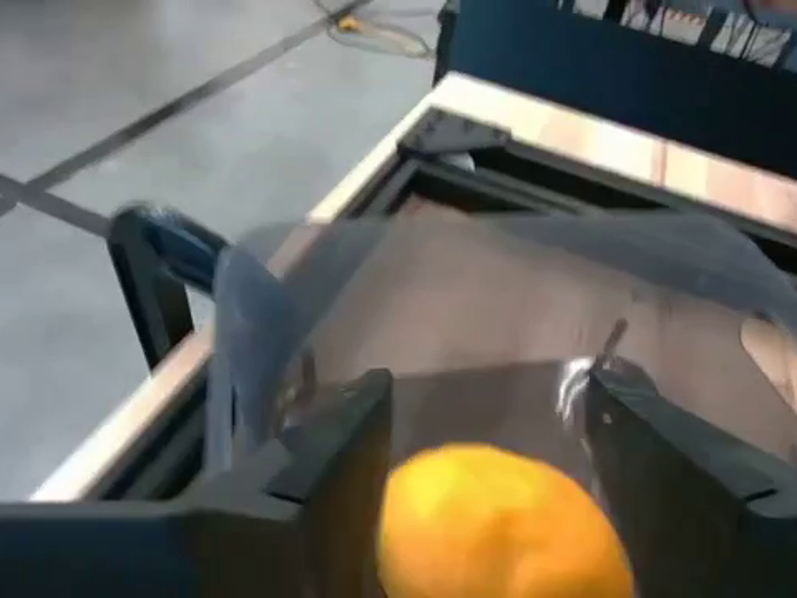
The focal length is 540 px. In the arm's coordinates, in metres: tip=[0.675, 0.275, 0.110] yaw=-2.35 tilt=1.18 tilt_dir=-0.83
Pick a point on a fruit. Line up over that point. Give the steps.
Fruit: pixel (503, 519)
Spot straight below the gripper: (463, 512)
Offset right in the picture ≈ 0.012 m
Offset up in the picture ≈ 0.001 m
Picture right, in the arm's axes = (cos(yaw), sin(yaw)) = (cos(-2.35), sin(-2.35)) = (-0.703, -0.711)
Picture up, in the arm's axes = (-sin(yaw), cos(yaw)) = (0.711, -0.703)
Move = offset right × picture right + offset up × picture up = 0.012 × (-0.703, -0.711) + 0.001 × (0.711, -0.703) = (-0.008, -0.009) m
Target = tip + move = (0.675, 0.275) + (-0.008, -0.009) = (0.667, 0.266) m
Distance to move = √((-0.008)² + (-0.009)²) = 0.012 m
Lined up before the move (within 0.02 m)? 0.012 < 0.02, so yes
